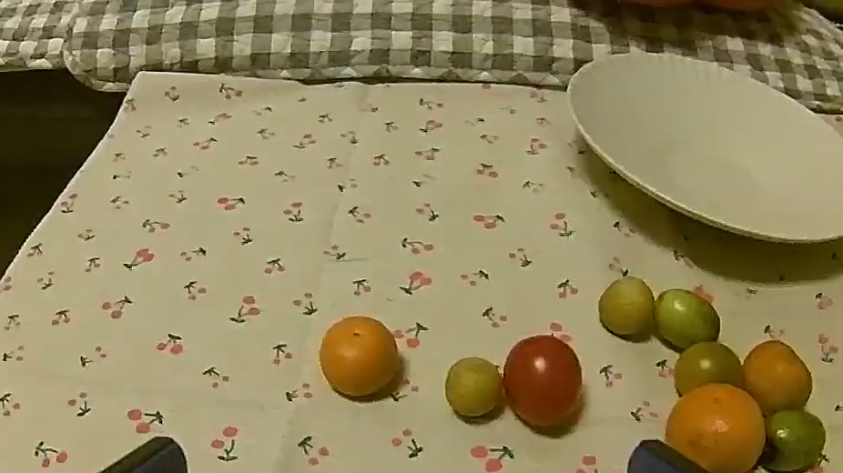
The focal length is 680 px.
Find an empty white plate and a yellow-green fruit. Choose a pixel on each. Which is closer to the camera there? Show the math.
Empty white plate: pixel (722, 148), depth ~ 43.4 cm
Yellow-green fruit: pixel (473, 387), depth ~ 27.5 cm
Depths: 27.5 < 43.4
Answer: yellow-green fruit
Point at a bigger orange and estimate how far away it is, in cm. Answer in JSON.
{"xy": [715, 430], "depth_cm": 24.2}
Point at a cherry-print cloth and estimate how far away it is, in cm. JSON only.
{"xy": [326, 185], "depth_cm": 40.5}
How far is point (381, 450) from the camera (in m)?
0.272
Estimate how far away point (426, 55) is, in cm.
48.4
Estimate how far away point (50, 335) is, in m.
0.312
